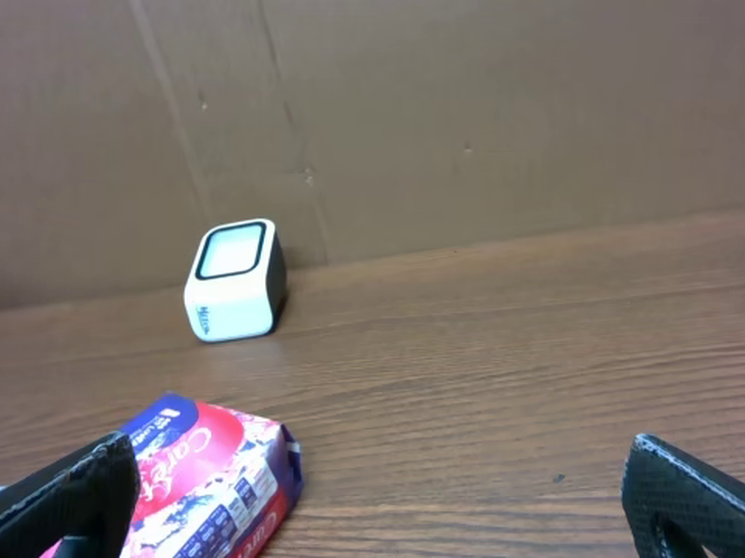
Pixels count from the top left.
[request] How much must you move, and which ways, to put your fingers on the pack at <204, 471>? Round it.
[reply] 0.10 metres to the left, 0.15 metres down and 0.14 metres forward from the fingertips.
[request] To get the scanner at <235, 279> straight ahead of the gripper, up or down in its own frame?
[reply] For pointing at the scanner at <235, 279>, the required vertical shift in the gripper's frame is down.
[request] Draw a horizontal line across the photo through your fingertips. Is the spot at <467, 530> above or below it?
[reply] In the photo, the spot at <467, 530> is below the fingertips.
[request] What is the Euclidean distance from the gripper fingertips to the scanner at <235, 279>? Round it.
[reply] Close to 0.44 metres.
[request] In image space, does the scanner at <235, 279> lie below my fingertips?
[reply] No.
